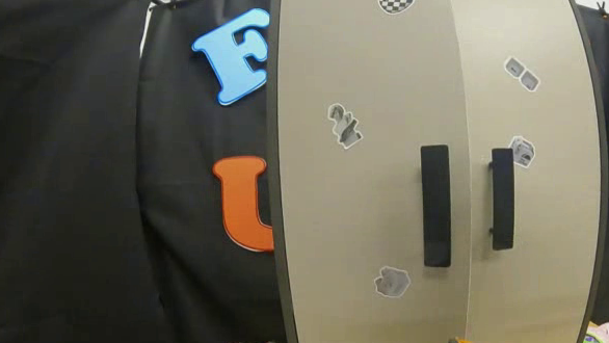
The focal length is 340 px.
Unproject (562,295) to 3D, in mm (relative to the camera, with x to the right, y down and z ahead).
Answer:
(386, 210, 356)

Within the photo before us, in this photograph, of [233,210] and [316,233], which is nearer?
[316,233]

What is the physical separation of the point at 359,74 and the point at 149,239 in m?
0.902

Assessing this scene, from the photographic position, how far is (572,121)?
1.131ft

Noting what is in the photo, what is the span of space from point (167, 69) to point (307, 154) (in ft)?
2.778

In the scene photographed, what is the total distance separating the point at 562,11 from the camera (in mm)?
353

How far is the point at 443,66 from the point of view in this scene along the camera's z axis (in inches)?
12.91

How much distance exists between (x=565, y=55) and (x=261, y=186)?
33.78 inches

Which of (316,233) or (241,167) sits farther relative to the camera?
(241,167)

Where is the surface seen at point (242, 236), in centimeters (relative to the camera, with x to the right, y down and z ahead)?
(-19.3, 21.8, 98.3)

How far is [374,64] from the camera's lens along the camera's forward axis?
0.375m

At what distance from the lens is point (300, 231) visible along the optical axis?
1.439ft

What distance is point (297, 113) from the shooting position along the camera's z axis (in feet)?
1.435

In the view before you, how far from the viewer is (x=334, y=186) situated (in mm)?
409

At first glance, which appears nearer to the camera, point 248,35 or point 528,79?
point 528,79

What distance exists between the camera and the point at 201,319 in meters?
0.971

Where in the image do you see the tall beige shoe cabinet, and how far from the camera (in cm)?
[331, 241], 41.4 cm

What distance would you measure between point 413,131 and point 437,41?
125 mm
